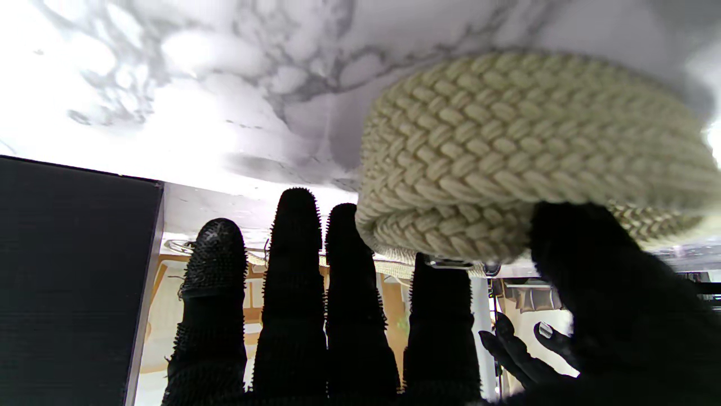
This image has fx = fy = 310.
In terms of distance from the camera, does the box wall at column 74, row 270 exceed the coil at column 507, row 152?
yes
